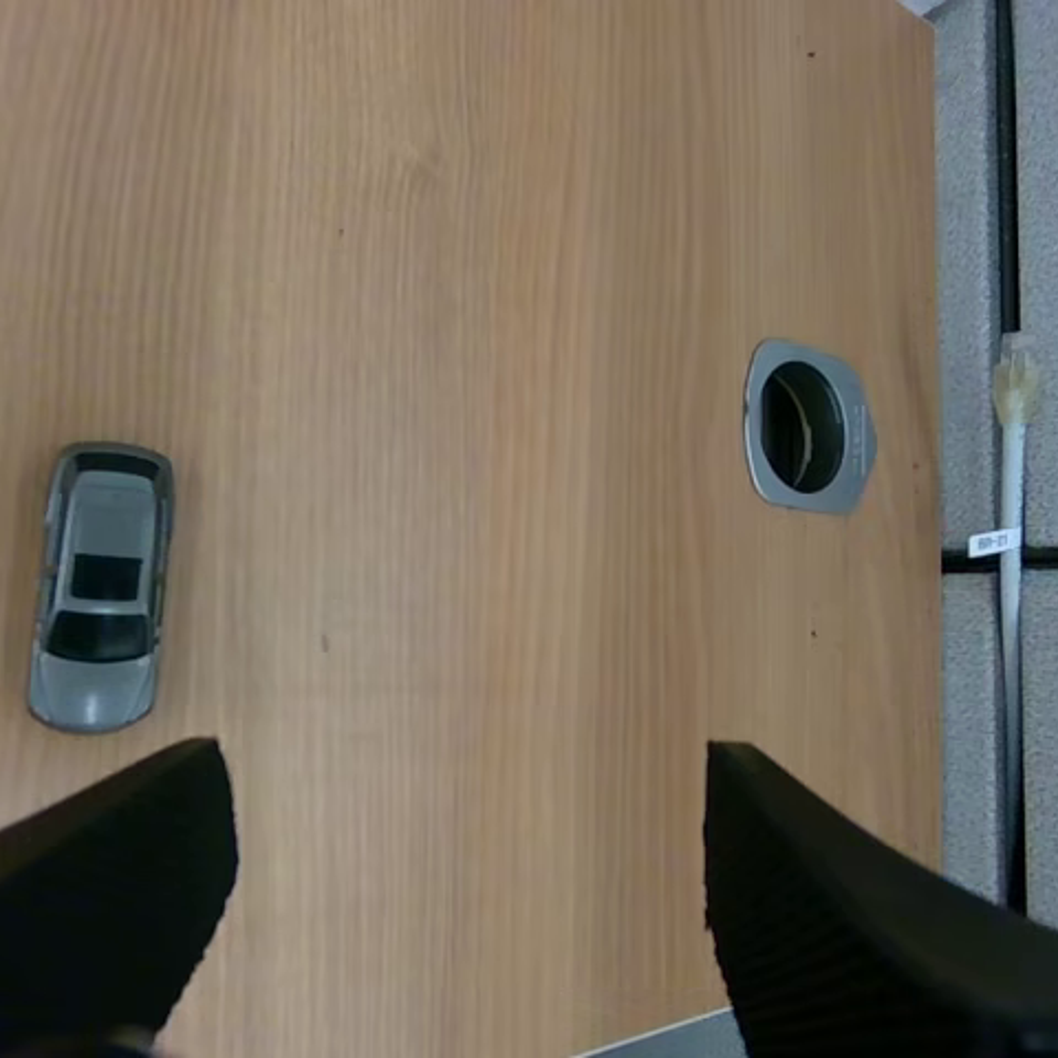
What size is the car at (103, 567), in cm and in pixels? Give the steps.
Real size ~ 6.8 cm
Opposite edges: (88, 733), (115, 443)
Size in the image = sqrt((115 - 88)**2 + (733 - 443)**2) = 291 px
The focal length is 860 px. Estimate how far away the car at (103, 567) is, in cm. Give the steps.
Depth = focal length * real size / size in the image = 860 * 6.8 / 291 = 20.1 cm
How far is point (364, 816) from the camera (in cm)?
24.8
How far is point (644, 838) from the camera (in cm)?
30.7
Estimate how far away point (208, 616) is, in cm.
22.6
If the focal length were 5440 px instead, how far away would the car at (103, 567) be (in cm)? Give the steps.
Depth = focal length * real size / size in the image = 5440 * 6.8 / 291 = 127.1 cm
